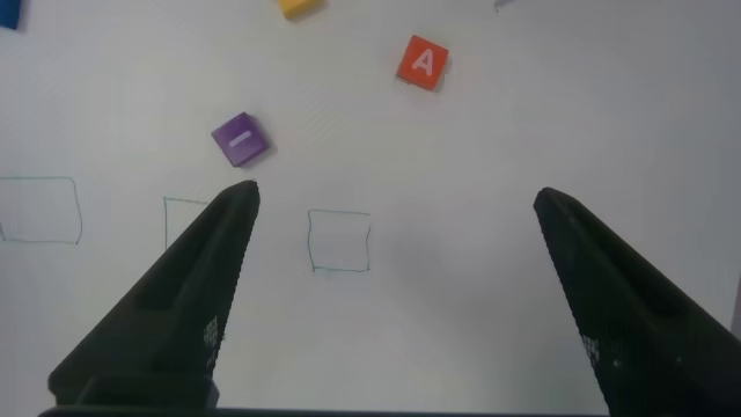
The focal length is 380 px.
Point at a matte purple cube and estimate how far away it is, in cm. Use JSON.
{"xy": [237, 137], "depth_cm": 27.2}
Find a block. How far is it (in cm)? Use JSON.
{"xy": [425, 56], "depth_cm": 27.8}
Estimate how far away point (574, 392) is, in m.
0.336
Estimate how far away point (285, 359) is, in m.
0.310
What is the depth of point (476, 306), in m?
0.319
